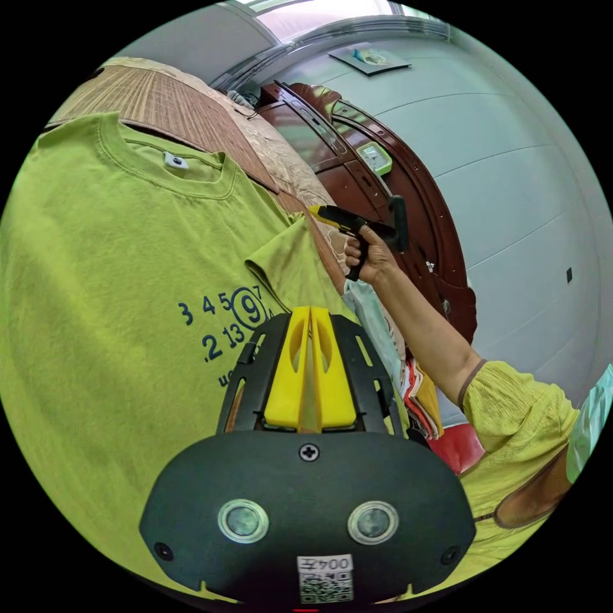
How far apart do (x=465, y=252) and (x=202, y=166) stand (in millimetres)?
1736

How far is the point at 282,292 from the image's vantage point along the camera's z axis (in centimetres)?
29.6

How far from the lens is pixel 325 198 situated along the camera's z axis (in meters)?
0.892

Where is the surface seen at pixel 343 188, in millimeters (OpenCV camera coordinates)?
(205, -769, 958)

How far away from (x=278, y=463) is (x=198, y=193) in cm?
30.0

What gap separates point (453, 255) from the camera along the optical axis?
1.058m

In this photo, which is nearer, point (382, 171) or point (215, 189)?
point (215, 189)

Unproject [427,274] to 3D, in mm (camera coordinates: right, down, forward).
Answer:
(766, -243, 1016)

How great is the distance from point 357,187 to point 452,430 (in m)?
2.453

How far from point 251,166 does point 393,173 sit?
1.170 meters

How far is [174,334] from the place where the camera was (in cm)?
12.2

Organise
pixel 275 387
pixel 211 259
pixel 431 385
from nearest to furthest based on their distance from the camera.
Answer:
pixel 275 387 → pixel 211 259 → pixel 431 385

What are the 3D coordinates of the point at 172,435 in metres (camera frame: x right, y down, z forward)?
(-0.097, 0.087, 0.086)

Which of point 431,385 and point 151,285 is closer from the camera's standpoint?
point 151,285

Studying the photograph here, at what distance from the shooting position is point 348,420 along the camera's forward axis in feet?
0.201

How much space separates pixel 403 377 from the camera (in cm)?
94.3

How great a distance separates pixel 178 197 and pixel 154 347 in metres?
0.182

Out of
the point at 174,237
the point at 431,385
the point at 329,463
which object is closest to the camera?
the point at 329,463

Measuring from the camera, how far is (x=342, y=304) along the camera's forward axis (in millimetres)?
496

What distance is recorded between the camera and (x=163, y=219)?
13.7cm

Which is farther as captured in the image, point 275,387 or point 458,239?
point 458,239

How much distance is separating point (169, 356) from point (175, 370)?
0.012 metres

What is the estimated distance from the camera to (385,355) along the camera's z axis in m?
0.722
